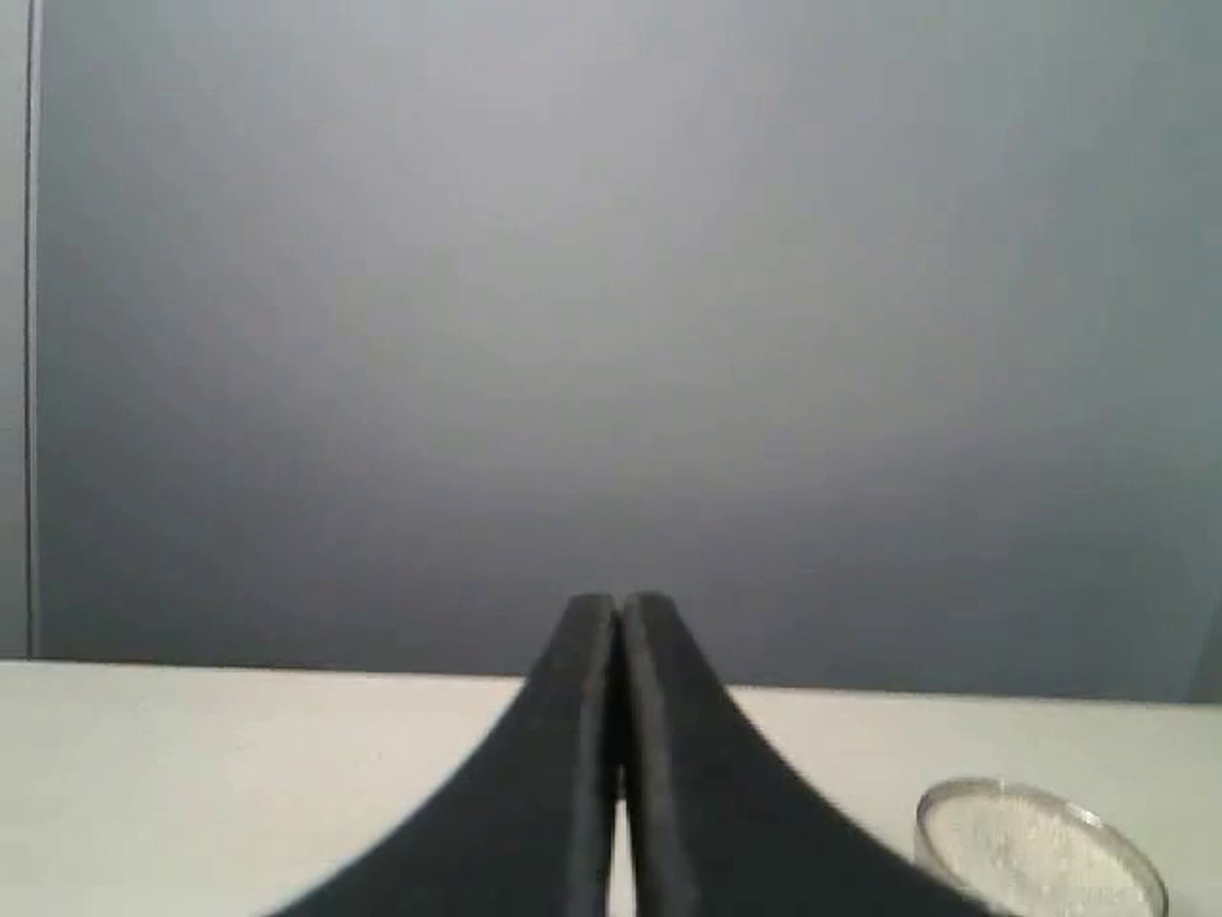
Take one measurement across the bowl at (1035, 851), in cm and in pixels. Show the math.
True size ≈ 14.0 cm
Edge pixels: (917, 847), (1135, 847)
Size in pixels = 1135 − 917 = 218 px
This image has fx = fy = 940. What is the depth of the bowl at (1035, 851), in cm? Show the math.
Depth = focal length × true size / size in pixels = 940 × 14.0 / 218 = 60.4 cm
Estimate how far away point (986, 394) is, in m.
1.032
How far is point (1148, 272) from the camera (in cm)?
102.2
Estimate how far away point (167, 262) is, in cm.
90.5
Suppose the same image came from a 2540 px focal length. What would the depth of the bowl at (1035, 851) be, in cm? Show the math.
Depth = focal length × true size / size in pixels = 2540 × 14.0 / 218 = 163.1 cm
